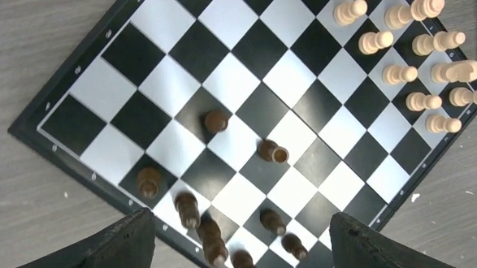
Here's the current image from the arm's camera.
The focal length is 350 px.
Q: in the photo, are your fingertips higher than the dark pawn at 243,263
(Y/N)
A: Y
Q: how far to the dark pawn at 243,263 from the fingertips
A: 5.2 in
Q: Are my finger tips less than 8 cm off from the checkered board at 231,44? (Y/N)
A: N
